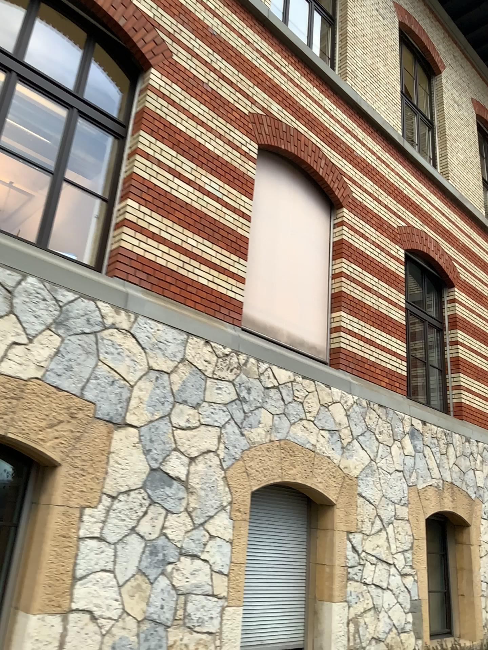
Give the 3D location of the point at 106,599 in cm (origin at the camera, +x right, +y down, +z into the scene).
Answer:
(-98, 203, 389)

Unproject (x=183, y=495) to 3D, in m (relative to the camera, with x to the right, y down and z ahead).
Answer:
(-0.51, 1.49, 4.55)

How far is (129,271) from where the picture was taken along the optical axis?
4961 millimetres

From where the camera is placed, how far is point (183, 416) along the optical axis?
4.73 m

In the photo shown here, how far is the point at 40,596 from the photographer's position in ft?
11.8

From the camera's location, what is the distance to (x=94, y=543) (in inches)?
155

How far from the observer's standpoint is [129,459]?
427 centimetres

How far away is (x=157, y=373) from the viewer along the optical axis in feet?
15.2

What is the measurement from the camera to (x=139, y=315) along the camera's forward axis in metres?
4.64

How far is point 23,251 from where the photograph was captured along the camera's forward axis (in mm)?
4105

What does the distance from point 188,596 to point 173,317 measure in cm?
234

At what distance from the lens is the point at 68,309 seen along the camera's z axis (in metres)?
4.17

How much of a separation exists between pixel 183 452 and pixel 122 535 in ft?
2.78

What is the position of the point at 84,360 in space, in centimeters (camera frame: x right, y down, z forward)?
(-123, 33, 418)
